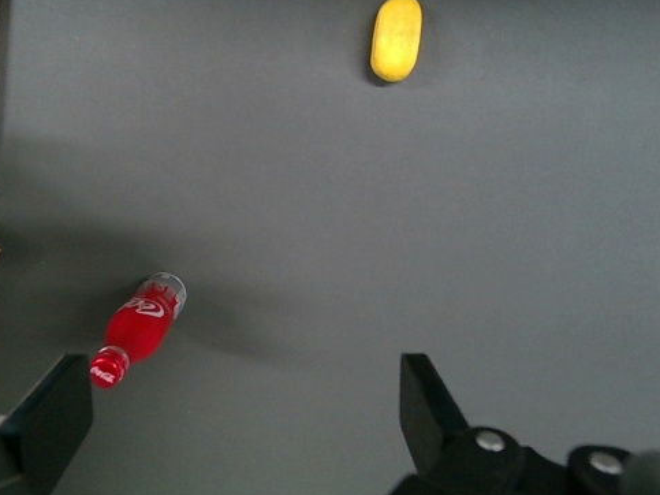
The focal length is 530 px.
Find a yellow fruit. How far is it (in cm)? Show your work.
Position in the image: (392, 56)
Opposite edges: (373, 33), (418, 39)
Apparent size = sqrt((418 - 373)^2 + (39 - 33)^2) = 45 px
True size: about 4.4 cm
Depth = focal length * true size / apparent size = 530 * 4.4 / 45 = 51.8 cm
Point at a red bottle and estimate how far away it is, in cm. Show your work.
Position in the image: (137, 330)
Opposite edges: (115, 313), (156, 349)
Apparent size = sqrt((156 - 115)^2 + (349 - 313)^2) = 55 px
True size: about 5.2 cm
Depth = focal length * true size / apparent size = 530 * 5.2 / 55 = 50.1 cm
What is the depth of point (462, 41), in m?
0.565
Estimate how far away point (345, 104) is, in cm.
57.8
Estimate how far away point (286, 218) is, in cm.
59.8
